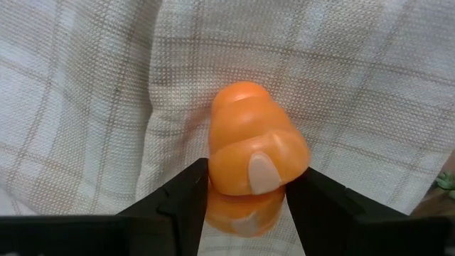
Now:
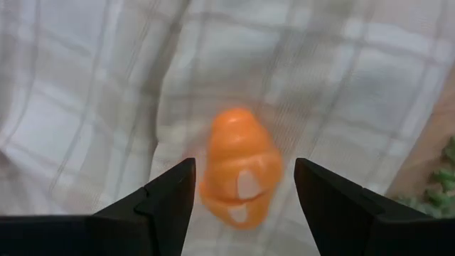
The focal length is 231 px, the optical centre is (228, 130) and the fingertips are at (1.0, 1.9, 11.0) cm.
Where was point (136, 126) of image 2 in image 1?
[120, 90]
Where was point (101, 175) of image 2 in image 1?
[77, 159]
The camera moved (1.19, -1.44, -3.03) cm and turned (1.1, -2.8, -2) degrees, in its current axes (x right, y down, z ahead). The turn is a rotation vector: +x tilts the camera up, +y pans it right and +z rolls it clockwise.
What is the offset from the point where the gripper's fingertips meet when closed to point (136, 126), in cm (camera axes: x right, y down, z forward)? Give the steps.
In image 1: (120, 90)
Lens distortion: small
With the camera's turn undone = (120, 90) rotated by (-1.1, 2.8, 2) degrees = (135, 92)
Disparity in y = 92 - 126 = -34 px
Pixels from centre = 92 - 130 = -38 px
Depth = (focal length * move down - pixels from centre * move ahead) / disparity = (231 * (-1.44) - (-38) * (-3.03)) / (-34) = (-332.64 - 115.14) / (-34) = -447.78 / (-34) = 13.2 cm
Right of the camera = (x - centre x) * depth / focal length = (136 - 228) * 13.2 / 231 = -5.3 cm
Down from the camera = (y - centre y) * depth / focal length = (126 - 130) * 13.2 / 231 = -0.2 cm
From the fingertips = (right, down, depth) - fingertips = (-5.3, -0.2, 13.2) - (1.0, 1.9, 11.0) = (-6.3, -2.1, 2.2) cm
Would closing now pinch that exact spot? no
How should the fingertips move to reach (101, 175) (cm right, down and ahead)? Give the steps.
In image 1: (77, 159)
Lens distortion: small
With the camera's turn undone = (77, 159) rotated by (-1.1, 2.8, 2) degrees = (91, 158)
Disparity in y = 158 - 175 = -17 px
Pixels from centre = 158 - 130 = 28 px
Depth = (focal length * move down - pixels from centre * move ahead) / disparity = (231 * (-1.44) - 28 * (-3.03)) / (-17) = (-332.64 - (-84.84)) / (-17) = -247.8 / (-17) = 14.6 cm
Right of the camera = (x - centre x) * depth / focal length = (101 - 228) * 14.6 / 231 = -8.0 cm
Down from the camera = (y - centre y) * depth / focal length = (175 - 130) * 14.6 / 231 = 2.8 cm
From the fingertips = (right, down, depth) - fingertips = (-8.0, 2.8, 14.6) - (1.0, 1.9, 11.0) = (-9.0, 0.9, 3.6) cm
Would closing now pinch that exact spot? no
